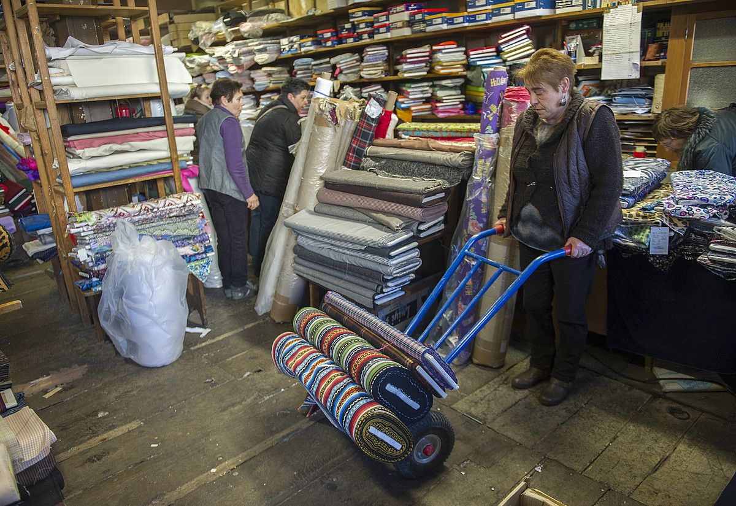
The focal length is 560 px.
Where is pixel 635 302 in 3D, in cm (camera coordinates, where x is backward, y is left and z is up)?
(-276, -131, -24)

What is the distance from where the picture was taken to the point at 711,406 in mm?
2574

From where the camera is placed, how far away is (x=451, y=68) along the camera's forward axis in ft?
16.1

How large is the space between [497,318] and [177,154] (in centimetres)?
229

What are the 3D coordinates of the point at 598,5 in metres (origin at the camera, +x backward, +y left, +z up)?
(-3.88, -1.59, 1.71)

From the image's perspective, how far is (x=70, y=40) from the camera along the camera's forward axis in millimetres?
3256

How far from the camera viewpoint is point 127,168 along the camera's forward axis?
11.4ft

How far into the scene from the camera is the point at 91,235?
3.23 metres

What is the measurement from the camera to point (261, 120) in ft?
13.4

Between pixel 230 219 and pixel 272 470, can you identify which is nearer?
pixel 272 470

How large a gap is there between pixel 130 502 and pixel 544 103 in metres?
2.28

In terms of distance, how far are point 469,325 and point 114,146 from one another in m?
2.34

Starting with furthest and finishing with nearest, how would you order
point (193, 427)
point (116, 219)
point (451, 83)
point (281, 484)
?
point (451, 83)
point (116, 219)
point (193, 427)
point (281, 484)

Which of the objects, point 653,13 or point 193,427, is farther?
point 653,13

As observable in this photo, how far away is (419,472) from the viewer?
2.17 metres

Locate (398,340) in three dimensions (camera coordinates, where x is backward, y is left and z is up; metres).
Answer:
(-2.13, -0.12, -0.33)

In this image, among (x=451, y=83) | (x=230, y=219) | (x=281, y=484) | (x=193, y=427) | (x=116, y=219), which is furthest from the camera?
(x=451, y=83)

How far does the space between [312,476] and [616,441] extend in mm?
1291

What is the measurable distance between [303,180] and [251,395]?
1.40 meters

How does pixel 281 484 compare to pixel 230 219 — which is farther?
pixel 230 219

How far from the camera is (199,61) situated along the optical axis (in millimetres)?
6672

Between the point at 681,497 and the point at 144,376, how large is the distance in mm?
2620

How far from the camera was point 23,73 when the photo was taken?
3531mm
